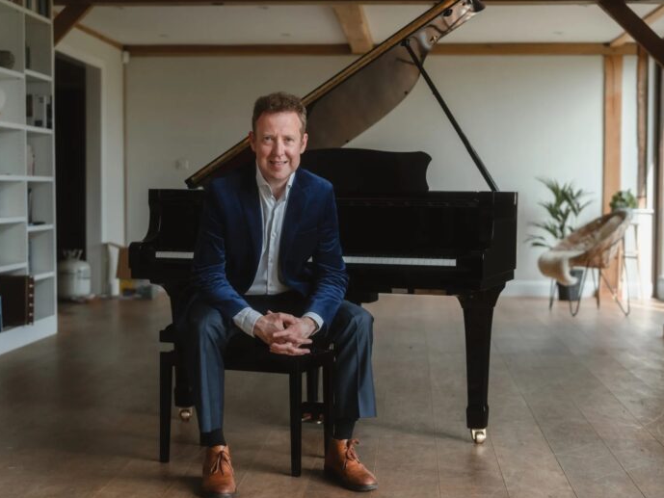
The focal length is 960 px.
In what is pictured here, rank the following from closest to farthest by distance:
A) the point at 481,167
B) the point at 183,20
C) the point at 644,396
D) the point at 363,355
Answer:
the point at 363,355 < the point at 481,167 < the point at 644,396 < the point at 183,20

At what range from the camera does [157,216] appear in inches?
149

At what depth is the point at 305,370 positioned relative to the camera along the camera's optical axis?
10.1 feet

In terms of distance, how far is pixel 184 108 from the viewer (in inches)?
374

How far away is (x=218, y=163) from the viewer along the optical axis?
150 inches

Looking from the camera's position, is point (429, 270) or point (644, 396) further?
point (644, 396)

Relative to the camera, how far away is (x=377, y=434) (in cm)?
374

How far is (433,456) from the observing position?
3432 mm

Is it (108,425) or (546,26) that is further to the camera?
(546,26)

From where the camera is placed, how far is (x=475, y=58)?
9211 mm

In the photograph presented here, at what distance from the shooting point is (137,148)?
31.2ft

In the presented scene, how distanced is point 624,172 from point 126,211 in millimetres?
4860

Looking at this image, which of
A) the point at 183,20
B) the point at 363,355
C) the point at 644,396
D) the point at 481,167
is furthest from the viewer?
the point at 183,20

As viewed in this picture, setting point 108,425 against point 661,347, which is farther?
point 661,347

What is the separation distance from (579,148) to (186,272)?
6.30 m

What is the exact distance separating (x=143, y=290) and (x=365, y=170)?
5.23m

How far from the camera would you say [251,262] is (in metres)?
3.09

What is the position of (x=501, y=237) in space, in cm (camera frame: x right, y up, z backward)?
(63, 4, -353)

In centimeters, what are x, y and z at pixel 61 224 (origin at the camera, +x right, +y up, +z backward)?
(-265, 24, -943)

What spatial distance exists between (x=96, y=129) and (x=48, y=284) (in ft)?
8.86

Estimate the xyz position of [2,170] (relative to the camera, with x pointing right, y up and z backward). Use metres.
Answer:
(-2.03, 0.48, -5.94)

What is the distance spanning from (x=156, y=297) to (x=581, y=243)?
151 inches

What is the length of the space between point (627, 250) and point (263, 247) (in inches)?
248
